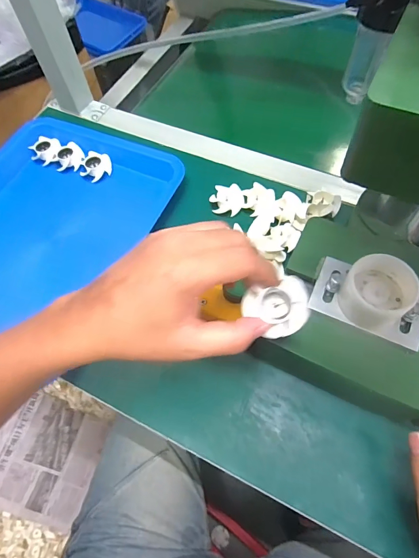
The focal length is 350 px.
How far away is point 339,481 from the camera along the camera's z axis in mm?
326

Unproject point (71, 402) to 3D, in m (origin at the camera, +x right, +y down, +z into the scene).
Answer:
(-0.355, 0.319, 0.913)

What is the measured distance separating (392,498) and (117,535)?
33.3cm

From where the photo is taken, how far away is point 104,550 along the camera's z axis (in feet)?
1.446

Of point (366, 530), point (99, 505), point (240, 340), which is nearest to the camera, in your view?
point (240, 340)

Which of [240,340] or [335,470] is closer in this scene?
[240,340]

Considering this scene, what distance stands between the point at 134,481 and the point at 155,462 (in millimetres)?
36

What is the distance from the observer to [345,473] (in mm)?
328

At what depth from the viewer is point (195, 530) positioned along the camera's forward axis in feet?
1.609

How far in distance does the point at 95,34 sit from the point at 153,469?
5.920ft

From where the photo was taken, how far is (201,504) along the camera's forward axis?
1.719 ft

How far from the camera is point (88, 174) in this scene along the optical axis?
1.627 feet

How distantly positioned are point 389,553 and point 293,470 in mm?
95

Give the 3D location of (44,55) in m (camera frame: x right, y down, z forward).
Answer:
(-0.232, -0.314, 0.498)

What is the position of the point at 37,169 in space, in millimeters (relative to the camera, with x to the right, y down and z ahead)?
(-256, -164, 529)

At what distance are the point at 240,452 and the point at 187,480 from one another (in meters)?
0.222

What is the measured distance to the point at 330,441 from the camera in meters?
0.342

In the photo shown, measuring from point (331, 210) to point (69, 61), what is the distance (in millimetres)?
434

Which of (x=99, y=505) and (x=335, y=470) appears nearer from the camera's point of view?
(x=335, y=470)

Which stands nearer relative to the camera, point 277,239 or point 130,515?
point 277,239

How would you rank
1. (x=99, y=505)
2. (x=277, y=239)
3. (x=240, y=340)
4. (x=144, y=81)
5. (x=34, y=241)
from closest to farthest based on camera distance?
(x=240, y=340)
(x=277, y=239)
(x=99, y=505)
(x=34, y=241)
(x=144, y=81)

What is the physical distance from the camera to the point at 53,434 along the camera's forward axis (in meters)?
0.873

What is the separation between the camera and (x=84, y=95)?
566 mm
